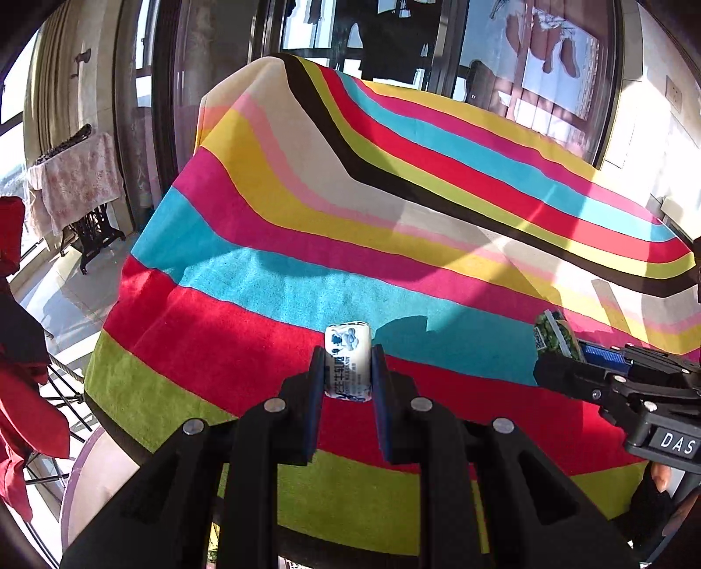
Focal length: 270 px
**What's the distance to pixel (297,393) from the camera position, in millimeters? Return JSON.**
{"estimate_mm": 88}

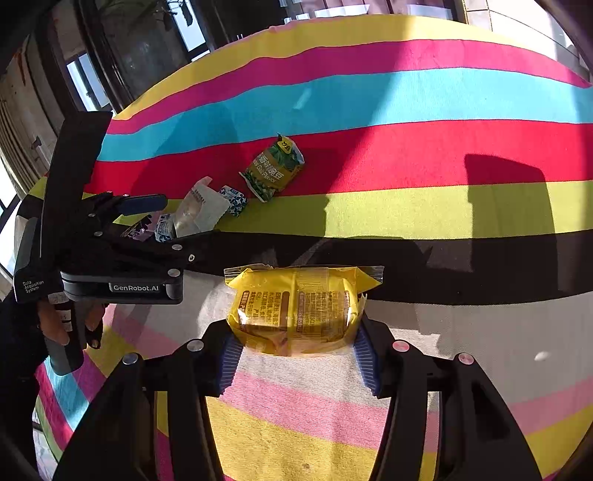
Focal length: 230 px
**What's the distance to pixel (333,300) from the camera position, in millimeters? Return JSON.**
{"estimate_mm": 90}

